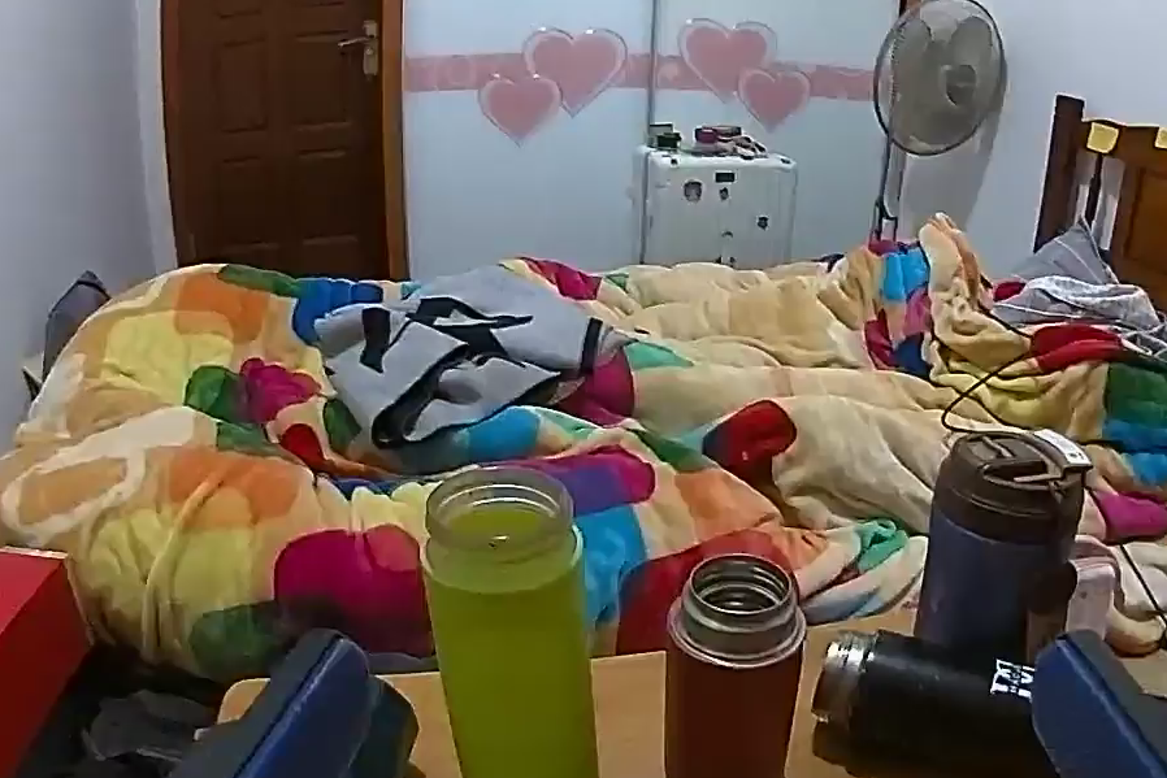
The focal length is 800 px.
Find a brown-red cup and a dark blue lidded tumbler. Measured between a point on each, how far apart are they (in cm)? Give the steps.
Brown-red cup: at (729, 695), depth ≈ 32.2 cm
Dark blue lidded tumbler: at (1001, 547), depth ≈ 38.3 cm
Difference across the image ≈ 14.9 cm
Depth difference = 38.3 − 32.2 = 6.1 cm
Total distance = √(difference across the image² + depth difference²) = √(14.9² + 6.1²) = 16.1 cm
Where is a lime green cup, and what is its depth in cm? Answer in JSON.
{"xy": [515, 670], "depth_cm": 28.2}
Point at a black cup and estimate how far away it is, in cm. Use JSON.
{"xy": [944, 709], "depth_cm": 36.9}
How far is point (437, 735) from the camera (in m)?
0.396
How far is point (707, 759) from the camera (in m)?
0.343
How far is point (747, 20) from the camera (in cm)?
214.5
